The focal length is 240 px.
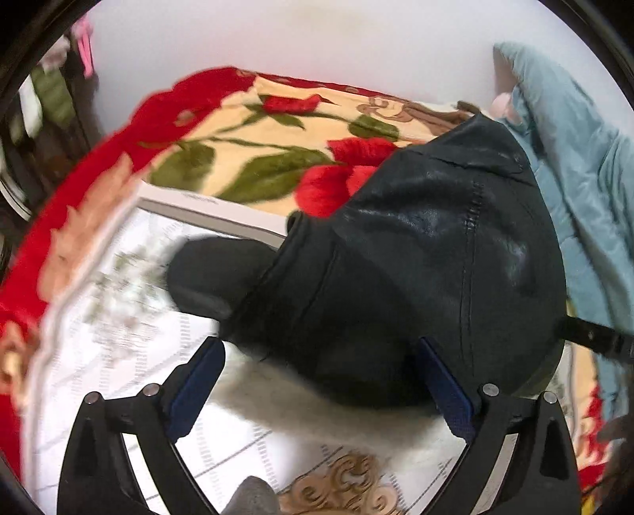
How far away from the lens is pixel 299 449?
6.26 inches

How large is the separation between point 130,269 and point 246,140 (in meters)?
0.298

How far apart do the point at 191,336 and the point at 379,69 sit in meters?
0.839

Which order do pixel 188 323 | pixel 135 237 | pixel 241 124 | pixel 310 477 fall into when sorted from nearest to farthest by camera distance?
pixel 310 477 < pixel 188 323 < pixel 135 237 < pixel 241 124

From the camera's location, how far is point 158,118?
40.7 centimetres

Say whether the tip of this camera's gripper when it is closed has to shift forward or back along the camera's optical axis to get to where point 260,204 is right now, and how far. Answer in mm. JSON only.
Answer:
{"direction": "forward", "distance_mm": 176}

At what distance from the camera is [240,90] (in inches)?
20.18

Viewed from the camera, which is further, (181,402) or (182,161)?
(182,161)

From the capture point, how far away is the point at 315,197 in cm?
32.4

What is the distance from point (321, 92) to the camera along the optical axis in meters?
0.551

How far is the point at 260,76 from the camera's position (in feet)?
1.972

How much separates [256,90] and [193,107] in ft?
0.582

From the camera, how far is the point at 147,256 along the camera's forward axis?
0.235m

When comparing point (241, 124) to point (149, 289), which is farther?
point (241, 124)

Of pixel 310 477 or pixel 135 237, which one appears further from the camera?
pixel 135 237

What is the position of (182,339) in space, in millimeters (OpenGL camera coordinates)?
(-128, -65, -195)

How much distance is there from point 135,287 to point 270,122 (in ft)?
1.315

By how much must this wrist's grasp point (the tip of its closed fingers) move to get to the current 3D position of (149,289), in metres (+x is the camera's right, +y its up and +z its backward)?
(-0.182, 0.014, -0.085)

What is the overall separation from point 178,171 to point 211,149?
75 millimetres

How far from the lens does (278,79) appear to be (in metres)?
0.600

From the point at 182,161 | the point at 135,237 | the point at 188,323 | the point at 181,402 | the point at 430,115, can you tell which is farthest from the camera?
the point at 430,115

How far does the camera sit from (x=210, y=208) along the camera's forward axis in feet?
0.928

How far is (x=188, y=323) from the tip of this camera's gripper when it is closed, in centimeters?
14.5

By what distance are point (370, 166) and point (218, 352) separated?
0.379m

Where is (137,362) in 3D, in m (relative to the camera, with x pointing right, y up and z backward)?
(-0.176, -0.090, -0.175)

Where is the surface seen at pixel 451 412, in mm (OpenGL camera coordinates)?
(51, -55, -72)

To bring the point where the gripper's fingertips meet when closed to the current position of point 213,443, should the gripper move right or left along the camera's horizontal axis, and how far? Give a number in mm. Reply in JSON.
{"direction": "left", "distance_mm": 88}
